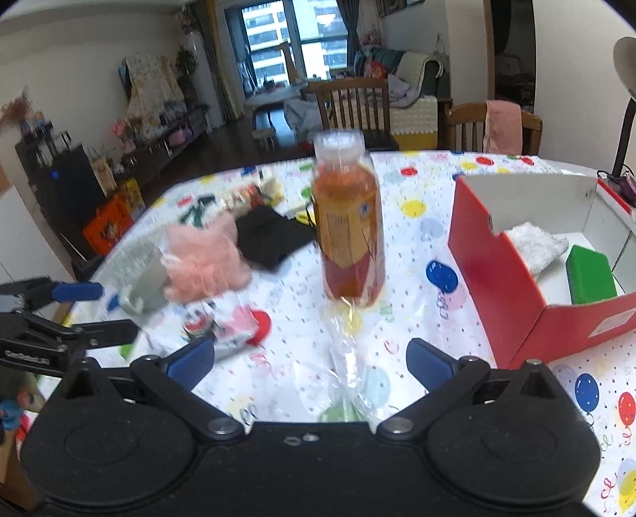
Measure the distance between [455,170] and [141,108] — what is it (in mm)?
3611

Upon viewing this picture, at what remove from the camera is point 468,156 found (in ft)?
1.916

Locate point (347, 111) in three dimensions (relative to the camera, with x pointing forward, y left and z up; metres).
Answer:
(1.705, -0.226, 1.028)

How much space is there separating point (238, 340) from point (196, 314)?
0.060 metres

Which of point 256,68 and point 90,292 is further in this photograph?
point 256,68

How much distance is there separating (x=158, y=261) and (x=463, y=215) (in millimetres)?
392

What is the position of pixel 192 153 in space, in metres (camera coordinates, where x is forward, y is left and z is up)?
(3.484, 1.595, 1.557)

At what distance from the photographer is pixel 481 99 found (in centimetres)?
164.4

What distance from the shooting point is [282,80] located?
4032 mm

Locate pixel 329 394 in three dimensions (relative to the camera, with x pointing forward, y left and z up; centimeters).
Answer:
(26.7, -1.6, -11.8)

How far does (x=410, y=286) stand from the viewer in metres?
0.346

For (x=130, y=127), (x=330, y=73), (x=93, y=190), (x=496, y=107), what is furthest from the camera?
(x=330, y=73)

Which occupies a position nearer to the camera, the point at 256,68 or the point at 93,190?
the point at 93,190

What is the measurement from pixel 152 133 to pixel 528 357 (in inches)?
153.29

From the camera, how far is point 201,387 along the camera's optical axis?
29.0 centimetres

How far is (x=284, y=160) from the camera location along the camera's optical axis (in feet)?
8.656

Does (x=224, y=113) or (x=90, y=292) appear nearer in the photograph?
(x=90, y=292)

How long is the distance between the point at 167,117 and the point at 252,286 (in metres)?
3.981

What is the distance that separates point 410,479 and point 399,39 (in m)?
3.716

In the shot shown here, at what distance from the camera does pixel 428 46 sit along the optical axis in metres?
1.772

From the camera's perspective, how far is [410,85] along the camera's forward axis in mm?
1643

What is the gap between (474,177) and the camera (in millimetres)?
313

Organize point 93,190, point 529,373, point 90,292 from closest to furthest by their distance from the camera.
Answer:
point 529,373 < point 90,292 < point 93,190
